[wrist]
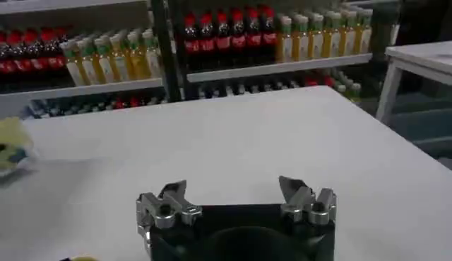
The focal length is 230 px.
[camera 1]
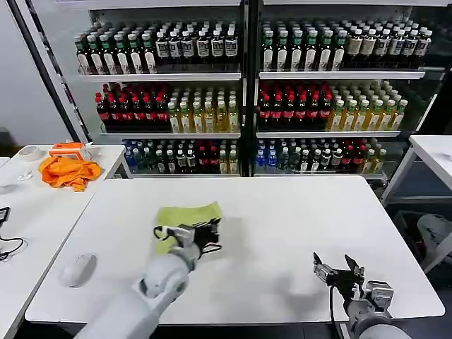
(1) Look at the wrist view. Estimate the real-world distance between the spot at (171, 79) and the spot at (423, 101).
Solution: 86.6 inches
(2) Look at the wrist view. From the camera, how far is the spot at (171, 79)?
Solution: 39.8 inches
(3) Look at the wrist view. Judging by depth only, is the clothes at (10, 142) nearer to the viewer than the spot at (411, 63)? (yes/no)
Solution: Yes
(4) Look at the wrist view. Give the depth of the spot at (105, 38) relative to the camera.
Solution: 41.3 inches
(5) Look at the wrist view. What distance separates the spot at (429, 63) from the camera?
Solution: 30.6 inches
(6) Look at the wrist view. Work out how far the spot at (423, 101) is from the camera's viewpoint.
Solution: 79.5 inches
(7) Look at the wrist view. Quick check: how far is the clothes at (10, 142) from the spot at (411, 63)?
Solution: 46.2 inches
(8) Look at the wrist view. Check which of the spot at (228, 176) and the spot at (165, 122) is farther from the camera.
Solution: The spot at (165, 122)
